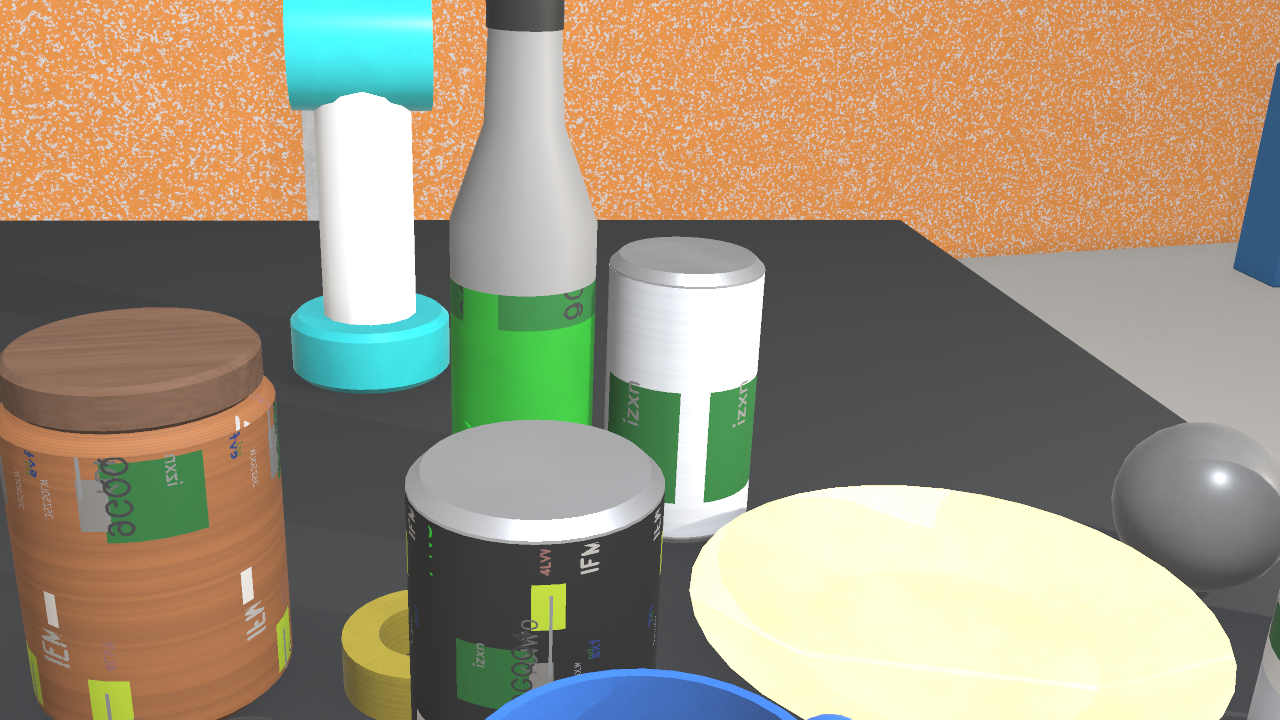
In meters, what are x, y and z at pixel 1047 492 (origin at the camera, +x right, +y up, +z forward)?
(0.198, -0.064, 0.602)

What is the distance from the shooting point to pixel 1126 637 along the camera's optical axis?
46.7cm

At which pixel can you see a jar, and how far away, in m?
(145, 514), 0.371 m

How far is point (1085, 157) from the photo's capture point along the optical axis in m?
3.493

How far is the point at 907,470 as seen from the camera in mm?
620

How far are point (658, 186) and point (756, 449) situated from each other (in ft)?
8.282

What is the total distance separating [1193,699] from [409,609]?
0.859 feet

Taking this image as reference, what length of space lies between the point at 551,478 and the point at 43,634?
0.177 meters

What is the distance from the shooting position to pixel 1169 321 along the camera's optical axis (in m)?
3.009

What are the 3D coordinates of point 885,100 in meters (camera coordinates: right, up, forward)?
(0.639, 0.676, 3.232)

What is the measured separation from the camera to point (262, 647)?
0.414m

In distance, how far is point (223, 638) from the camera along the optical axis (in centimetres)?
39.8

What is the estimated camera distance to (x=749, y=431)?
21.23 inches

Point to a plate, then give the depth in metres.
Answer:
(953,612), 0.489 metres

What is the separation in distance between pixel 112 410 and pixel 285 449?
0.256 m

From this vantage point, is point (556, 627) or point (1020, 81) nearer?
point (556, 627)

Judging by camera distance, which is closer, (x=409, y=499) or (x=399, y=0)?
(x=409, y=499)

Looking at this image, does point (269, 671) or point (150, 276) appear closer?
point (269, 671)

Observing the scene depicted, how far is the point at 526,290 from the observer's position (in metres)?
0.484
